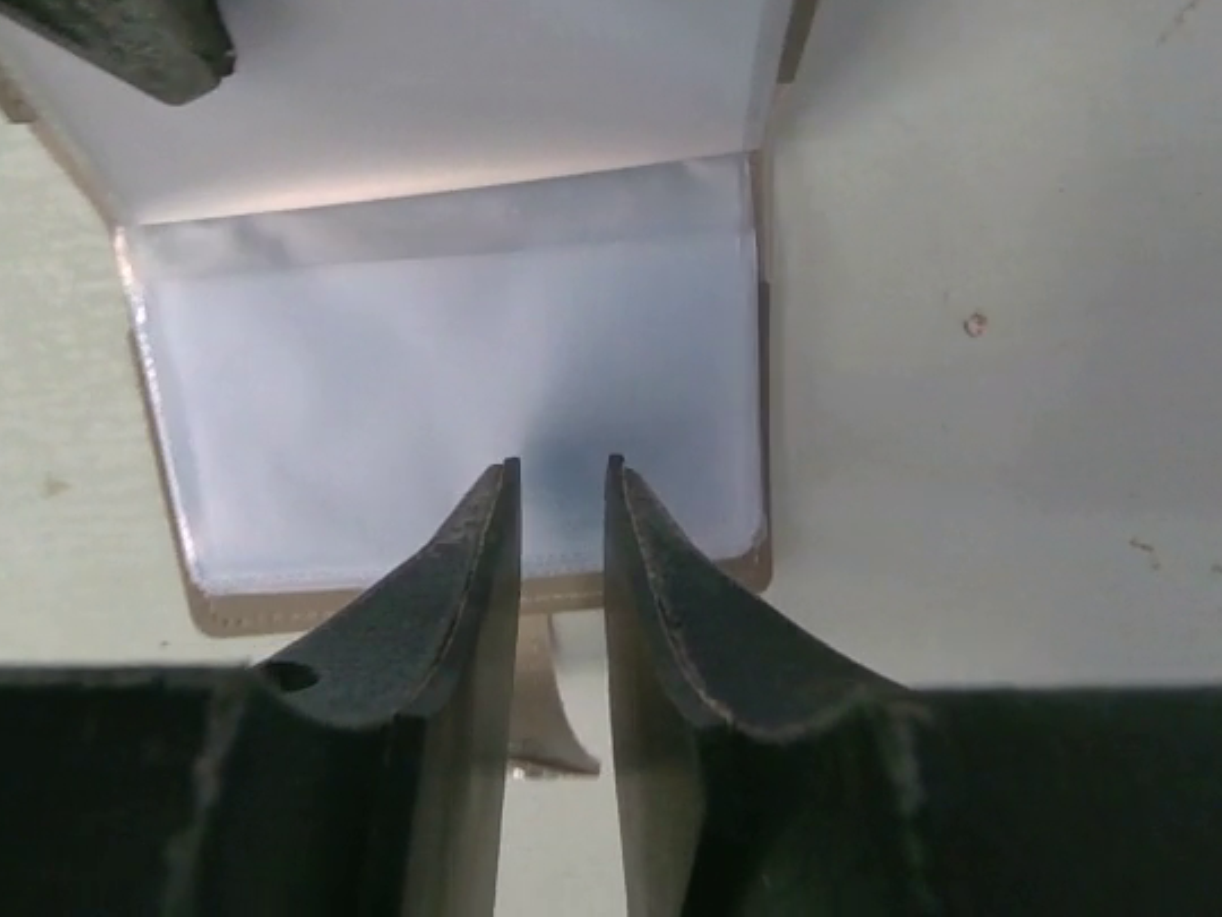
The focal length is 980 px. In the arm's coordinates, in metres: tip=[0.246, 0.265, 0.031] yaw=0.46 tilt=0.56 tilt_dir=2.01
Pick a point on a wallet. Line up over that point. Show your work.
Wallet: pixel (462, 374)
Where the gripper would land: (558, 455)
Gap right in the image ≈ -0.015 m
Gap up in the image ≈ 0.014 m
Image right, in the arm's axes = (cos(yaw), sin(yaw)) = (cos(0.46), sin(0.46)) = (0.896, 0.444)
Image up, in the arm's axes = (-sin(yaw), cos(yaw)) = (-0.444, 0.896)
Move = gap right × image right + gap up × image up = -0.015 × (0.896, 0.444) + 0.014 × (-0.444, 0.896) = (-0.020, 0.006) m
Target = tip + move = (0.246, 0.265) + (-0.020, 0.006) = (0.226, 0.271) m
Length of the move = √((-0.020)² + 0.006²) = 0.021 m
Lined up to begin with (within 0.02 m)? 0.021 ≥ 0.02, so no
